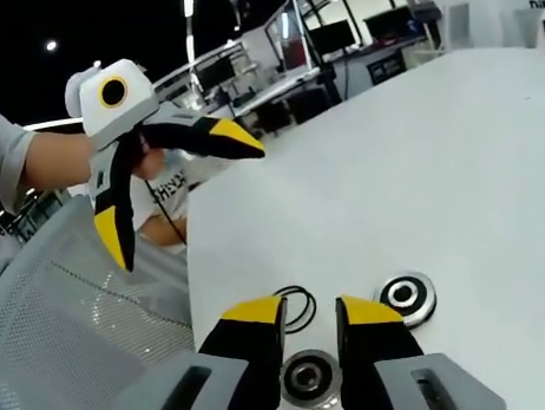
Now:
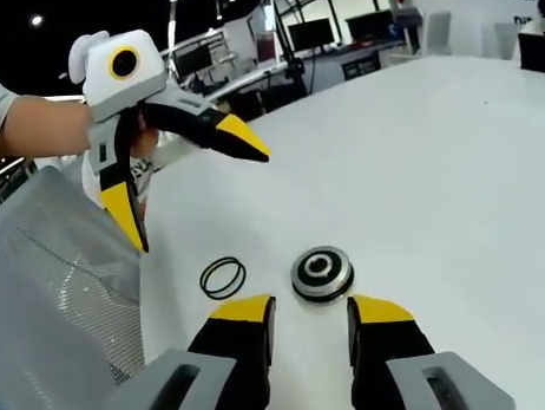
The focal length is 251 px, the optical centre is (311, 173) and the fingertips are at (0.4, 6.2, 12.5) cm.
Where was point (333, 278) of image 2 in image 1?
[419, 306]
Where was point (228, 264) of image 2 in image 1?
[295, 293]
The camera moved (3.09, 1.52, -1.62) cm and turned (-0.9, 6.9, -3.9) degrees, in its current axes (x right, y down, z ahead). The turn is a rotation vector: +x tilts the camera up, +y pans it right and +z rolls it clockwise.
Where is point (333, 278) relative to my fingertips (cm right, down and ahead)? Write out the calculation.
Same point in image 1: (419, 306)
Lens distortion: too large to triangulate
Depth by eye ≈ 15.2 cm
Right of the camera ≈ 1.4 cm
Down from the camera ≈ 6.8 cm
Offset = (right, down, depth) − fingertips = (1.4, 6.8, 15.2) − (0.4, 6.2, 12.5) = (1.0, 0.6, 2.7) cm
Would the fingertips close on that exact spot? no
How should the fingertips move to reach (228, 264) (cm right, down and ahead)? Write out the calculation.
Same point in image 1: (295, 293)
Lens distortion: too large to triangulate
Depth by eye ≈ 21.3 cm
Right of the camera ≈ -7.7 cm
Down from the camera ≈ 8.4 cm
Offset = (right, down, depth) − fingertips = (-7.7, 8.4, 21.3) − (0.4, 6.2, 12.5) = (-8.1, 2.2, 8.8) cm
Would the fingertips close on that exact spot? no
